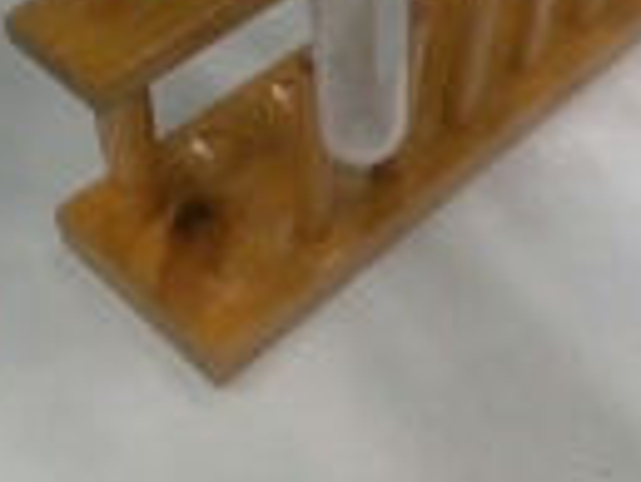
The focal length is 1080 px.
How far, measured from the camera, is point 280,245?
287 mm

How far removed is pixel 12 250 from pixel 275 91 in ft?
0.29

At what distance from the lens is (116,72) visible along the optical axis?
0.23m

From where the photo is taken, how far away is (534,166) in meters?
0.32

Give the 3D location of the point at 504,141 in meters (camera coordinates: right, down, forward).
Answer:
(0.054, -0.030, 0.320)

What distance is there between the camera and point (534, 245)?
305mm

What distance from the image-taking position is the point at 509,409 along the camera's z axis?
0.27m

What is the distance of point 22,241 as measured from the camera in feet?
1.00

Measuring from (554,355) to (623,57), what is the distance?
0.400 ft

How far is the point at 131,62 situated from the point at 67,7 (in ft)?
0.08

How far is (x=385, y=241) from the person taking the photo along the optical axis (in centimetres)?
29.6

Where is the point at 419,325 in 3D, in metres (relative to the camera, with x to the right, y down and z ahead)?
(0.026, 0.022, 0.288)

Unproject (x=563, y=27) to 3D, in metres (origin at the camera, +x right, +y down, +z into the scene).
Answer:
(0.076, -0.068, 0.341)

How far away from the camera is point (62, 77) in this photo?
23.1cm

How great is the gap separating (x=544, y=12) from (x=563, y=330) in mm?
92

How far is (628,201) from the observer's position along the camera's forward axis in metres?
0.32
